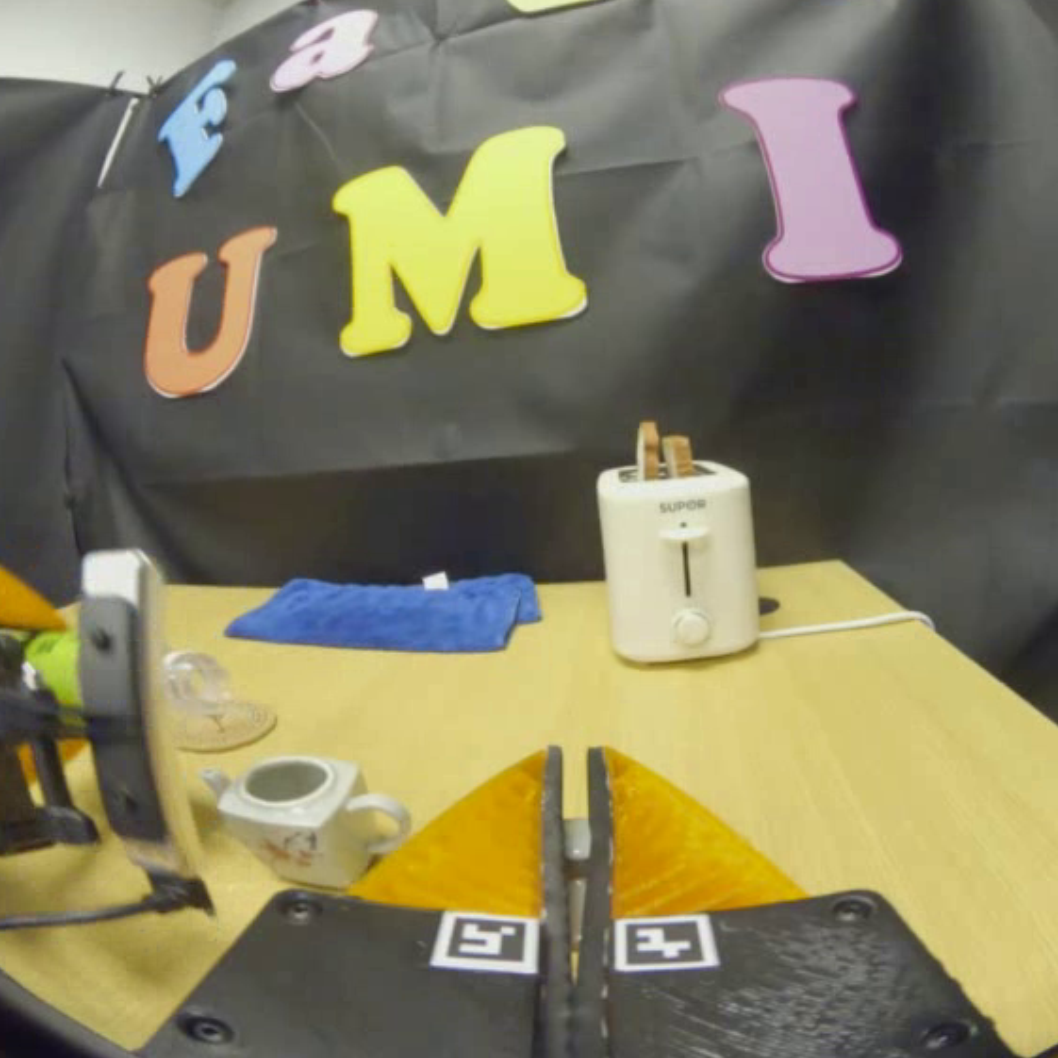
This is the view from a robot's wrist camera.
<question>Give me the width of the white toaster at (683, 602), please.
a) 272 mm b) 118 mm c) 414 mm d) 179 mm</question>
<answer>b</answer>
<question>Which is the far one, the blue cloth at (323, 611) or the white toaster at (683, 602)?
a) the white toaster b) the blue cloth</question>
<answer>b</answer>
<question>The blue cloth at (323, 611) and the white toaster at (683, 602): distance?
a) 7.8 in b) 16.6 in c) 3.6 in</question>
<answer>b</answer>
